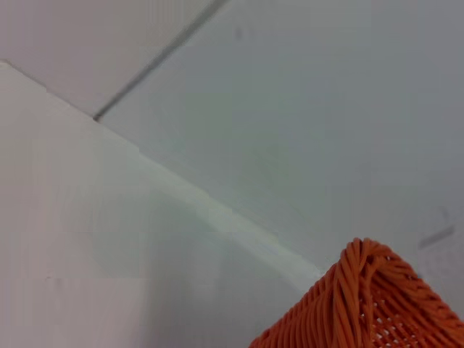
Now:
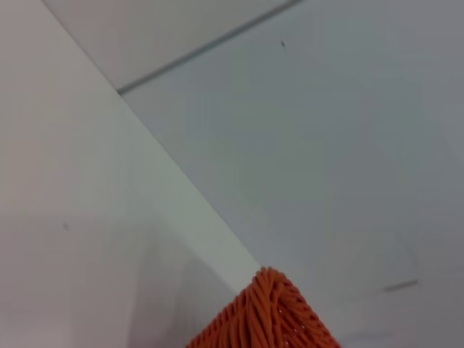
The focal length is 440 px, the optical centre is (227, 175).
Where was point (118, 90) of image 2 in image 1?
[94, 116]
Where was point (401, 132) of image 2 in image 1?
[390, 93]
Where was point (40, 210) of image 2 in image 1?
[23, 275]
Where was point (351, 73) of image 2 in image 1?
[321, 49]
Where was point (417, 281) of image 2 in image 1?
[446, 229]
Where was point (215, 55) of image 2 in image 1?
[176, 64]
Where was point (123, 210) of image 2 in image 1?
[115, 242]
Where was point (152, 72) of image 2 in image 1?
[120, 94]
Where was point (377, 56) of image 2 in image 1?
[343, 26]
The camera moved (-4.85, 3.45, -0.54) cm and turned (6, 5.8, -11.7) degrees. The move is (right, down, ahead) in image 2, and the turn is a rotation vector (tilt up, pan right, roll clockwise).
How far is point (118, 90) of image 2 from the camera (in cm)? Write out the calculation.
In image 1: (94, 116)
Lens distortion: small
With the camera's turn undone = (94, 116) rotated by (-6, -5.8, 11.7) degrees = (56, 130)
Parallax in x = 56 − 118 = -62 px
Pixels from centre = 56 − 227 = -171 px
Depth = (focal length × move right − pixels from centre × move ahead) ÷ parallax = (440 × (-4.85) − (-171) × (-0.54)) ÷ (-62) = (-2134 − 92.34) ÷ (-62) = -2226.34 ÷ (-62) = 35.9 cm
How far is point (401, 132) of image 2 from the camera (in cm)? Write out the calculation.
In image 1: (390, 93)
Lens distortion: small
With the camera's turn undone = (390, 93) rotated by (-6, -5.8, 11.7) degrees = (348, 170)
Parallax in x = 348 − 401 = -53 px
Pixels from centre = 348 − 227 = 121 px
Depth = (focal length × move right − pixels from centre × move ahead) ÷ parallax = (440 × (-4.85) − 121 × (-0.54)) ÷ (-53) = (-2134 − (-65.34)) ÷ (-53) = -2068.66 ÷ (-53) = 39.0 cm
